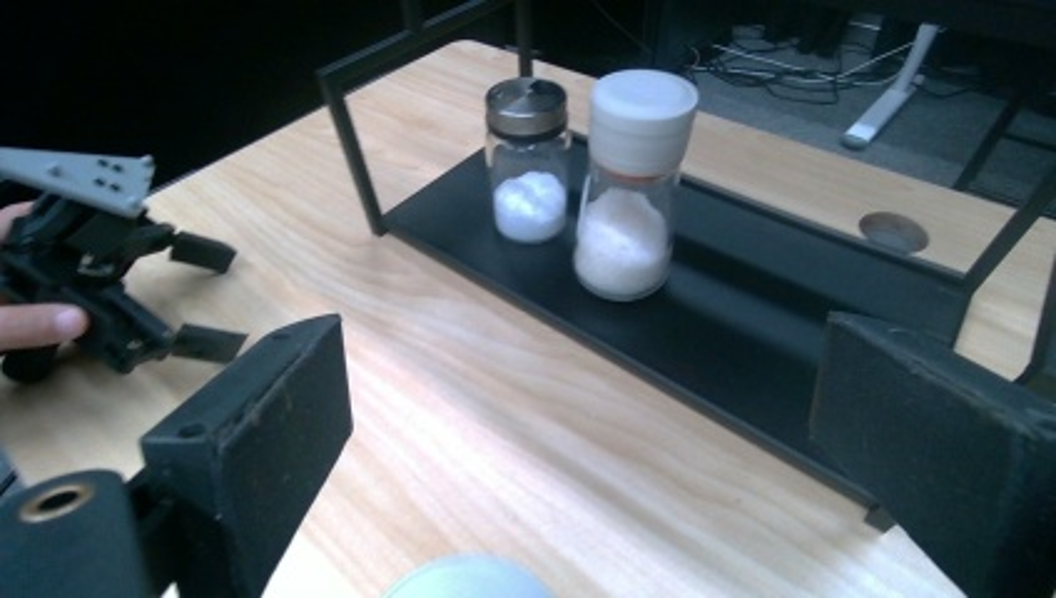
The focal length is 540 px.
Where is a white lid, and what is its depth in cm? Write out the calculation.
Location: (643, 100)
Endpoints: (639, 176), (645, 71)
Size in pixels = sqrt((645 - 639)^2 + (176 - 71)^2) = 105 px
True size ≈ 5.5 cm
Distance from the camera = focal length * true size / size in pixels = 540 * 5.5 / 105 = 28.3 cm
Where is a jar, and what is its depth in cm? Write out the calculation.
Location: (529, 140)
Endpoints: (528, 78), (528, 242)
Size in pixels = 242 - 78 = 164 px
True size ≈ 11.0 cm
Distance from the camera = focal length * true size / size in pixels = 540 * 11.0 / 164 = 36.2 cm
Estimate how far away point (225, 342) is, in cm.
32.7
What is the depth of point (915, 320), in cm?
33.4
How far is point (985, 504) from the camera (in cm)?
6.3
